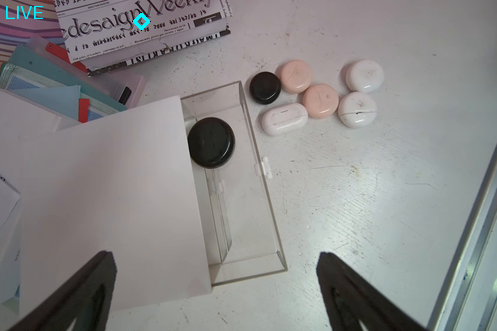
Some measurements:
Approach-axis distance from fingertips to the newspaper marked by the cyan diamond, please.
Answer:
11.3 inches
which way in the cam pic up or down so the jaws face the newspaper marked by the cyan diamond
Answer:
up
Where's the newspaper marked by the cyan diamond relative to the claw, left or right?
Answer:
left
